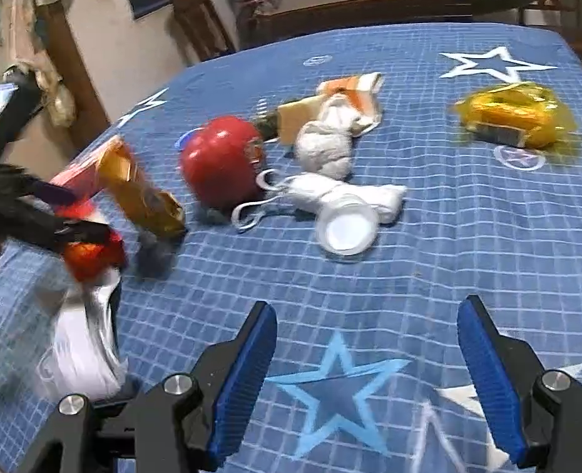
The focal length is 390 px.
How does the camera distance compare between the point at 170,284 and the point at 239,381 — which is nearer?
the point at 239,381

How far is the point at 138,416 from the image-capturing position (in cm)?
7.1

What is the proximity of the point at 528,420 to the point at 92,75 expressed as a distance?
5.425 feet

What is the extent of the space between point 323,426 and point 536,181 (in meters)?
0.218

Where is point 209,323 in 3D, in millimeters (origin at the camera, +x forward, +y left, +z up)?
(239, 53, -55)

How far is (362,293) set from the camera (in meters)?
0.219

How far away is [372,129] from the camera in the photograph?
34.8cm

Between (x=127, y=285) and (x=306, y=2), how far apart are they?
1.115m

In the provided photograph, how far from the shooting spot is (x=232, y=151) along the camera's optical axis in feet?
0.969

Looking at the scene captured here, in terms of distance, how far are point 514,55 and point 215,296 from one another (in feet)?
1.504

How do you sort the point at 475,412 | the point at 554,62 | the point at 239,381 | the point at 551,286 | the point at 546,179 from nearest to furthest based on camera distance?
the point at 239,381 < the point at 475,412 < the point at 551,286 < the point at 546,179 < the point at 554,62

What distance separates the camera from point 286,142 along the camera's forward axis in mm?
354

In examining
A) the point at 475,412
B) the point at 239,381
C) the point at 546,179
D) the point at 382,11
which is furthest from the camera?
the point at 382,11

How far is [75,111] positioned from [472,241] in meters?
1.601

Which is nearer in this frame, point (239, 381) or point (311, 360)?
point (239, 381)

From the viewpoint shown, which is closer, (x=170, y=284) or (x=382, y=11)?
(x=170, y=284)

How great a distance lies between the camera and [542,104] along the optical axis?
0.242 m

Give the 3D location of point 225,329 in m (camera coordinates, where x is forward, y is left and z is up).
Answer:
(0.231, 0.041, -0.057)

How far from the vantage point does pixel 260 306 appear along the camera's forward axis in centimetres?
11.5

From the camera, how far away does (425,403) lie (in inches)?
6.21

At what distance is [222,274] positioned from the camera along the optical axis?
10.59 inches

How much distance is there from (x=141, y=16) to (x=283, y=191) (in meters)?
1.680

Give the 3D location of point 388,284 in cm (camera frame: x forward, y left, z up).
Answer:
(21.6, -5.6, -2.8)
